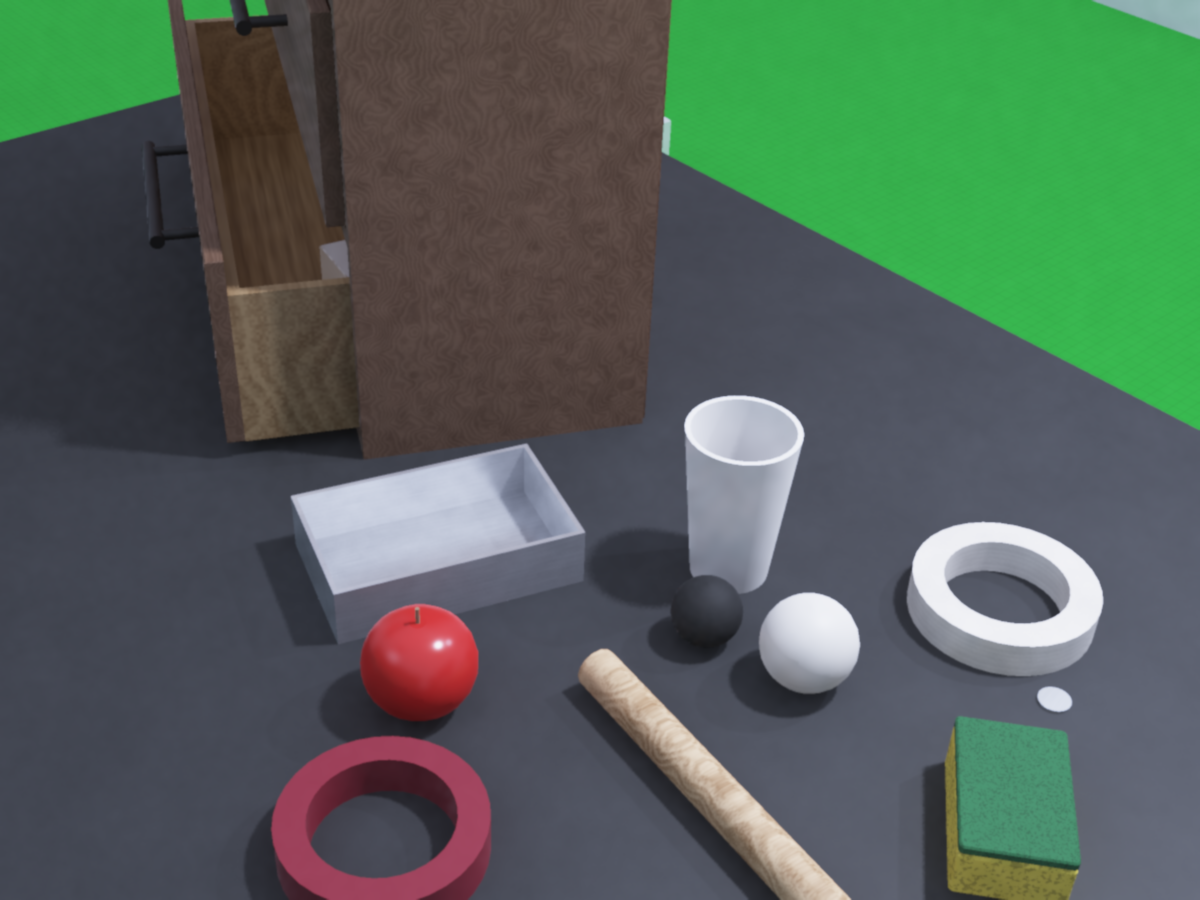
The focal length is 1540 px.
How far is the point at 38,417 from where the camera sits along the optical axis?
108.0 cm

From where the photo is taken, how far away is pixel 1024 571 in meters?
0.975

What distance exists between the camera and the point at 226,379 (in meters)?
1.011

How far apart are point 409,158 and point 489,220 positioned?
6.8 cm

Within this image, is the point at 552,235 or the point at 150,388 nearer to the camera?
the point at 552,235

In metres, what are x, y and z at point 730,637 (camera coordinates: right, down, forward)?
(0.076, 0.110, 0.903)

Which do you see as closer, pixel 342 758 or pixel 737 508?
pixel 342 758

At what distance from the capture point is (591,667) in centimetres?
86.8

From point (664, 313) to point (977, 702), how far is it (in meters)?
0.452

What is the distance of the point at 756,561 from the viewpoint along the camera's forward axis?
0.942 m

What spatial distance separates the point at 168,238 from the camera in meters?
1.123

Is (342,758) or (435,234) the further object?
(435,234)

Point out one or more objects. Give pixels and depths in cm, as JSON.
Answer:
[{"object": "coin", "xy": [1054, 700], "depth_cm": 88.9}]

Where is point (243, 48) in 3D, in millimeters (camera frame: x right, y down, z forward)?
(-316, -356, 1368)

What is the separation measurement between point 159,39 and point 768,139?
1.604m

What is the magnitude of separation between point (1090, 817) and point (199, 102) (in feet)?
2.748

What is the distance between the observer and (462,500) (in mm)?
1011

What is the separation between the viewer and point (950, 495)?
1.046 m
